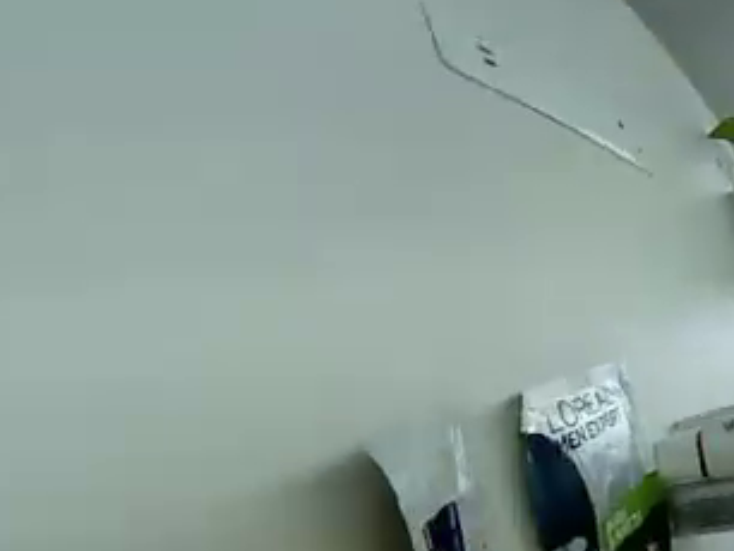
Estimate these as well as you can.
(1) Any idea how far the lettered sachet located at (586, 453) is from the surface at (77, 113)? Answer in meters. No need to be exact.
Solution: 0.21 m
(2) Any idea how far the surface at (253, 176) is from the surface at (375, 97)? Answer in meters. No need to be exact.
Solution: 0.07 m
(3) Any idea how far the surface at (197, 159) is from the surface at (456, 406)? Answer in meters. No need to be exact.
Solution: 0.11 m
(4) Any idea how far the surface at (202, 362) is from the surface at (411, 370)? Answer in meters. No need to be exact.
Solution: 0.07 m
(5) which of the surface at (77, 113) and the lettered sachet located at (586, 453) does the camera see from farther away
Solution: The lettered sachet located at (586, 453)
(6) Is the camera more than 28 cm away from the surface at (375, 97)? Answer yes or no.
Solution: No
